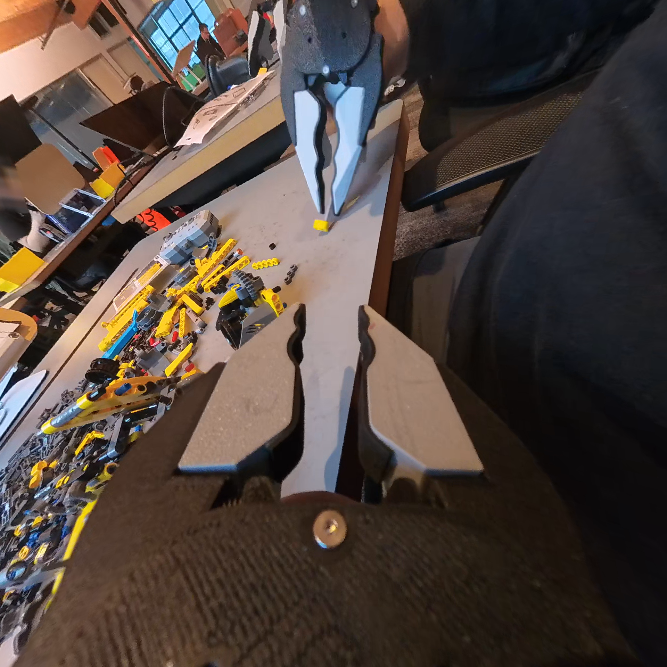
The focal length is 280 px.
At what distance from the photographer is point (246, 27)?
306.9 cm

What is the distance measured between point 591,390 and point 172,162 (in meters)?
0.816

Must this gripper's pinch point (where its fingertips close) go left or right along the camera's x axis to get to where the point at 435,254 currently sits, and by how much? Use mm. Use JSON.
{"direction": "right", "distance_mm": 116}

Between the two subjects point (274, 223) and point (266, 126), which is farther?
point (266, 126)

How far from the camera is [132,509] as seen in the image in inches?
2.20

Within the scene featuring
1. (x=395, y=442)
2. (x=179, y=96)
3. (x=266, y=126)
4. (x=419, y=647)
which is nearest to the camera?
(x=419, y=647)

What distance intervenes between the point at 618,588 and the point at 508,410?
0.057m

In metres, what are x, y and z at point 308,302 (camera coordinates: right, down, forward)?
(-0.022, -0.027, 0.246)

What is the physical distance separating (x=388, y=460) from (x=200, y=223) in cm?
47.3

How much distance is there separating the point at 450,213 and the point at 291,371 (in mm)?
1356

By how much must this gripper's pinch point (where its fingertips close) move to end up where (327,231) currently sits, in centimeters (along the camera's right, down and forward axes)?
(-0.7, -9.3, 14.3)

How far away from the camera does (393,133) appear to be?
1.122ft

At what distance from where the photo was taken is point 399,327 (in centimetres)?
28.2

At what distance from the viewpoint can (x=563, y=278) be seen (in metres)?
0.103

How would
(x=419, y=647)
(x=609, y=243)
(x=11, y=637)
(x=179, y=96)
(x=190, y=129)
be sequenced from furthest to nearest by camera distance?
(x=179, y=96)
(x=190, y=129)
(x=11, y=637)
(x=609, y=243)
(x=419, y=647)

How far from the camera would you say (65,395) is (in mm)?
387

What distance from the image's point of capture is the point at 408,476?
6.5 centimetres

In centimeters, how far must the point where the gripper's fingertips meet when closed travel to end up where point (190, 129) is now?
64.9

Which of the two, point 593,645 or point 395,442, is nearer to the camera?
point 593,645

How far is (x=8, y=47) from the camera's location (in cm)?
431.9

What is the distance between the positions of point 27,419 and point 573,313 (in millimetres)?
669

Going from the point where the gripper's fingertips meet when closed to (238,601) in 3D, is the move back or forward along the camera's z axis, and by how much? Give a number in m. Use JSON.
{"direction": "back", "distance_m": 0.110}

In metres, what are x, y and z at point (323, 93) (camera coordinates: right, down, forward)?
(-0.009, -0.226, 0.263)

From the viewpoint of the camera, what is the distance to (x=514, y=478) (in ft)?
0.202

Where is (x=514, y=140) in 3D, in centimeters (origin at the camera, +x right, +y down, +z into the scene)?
(17.7, -18.8, 27.3)

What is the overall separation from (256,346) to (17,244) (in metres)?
3.061
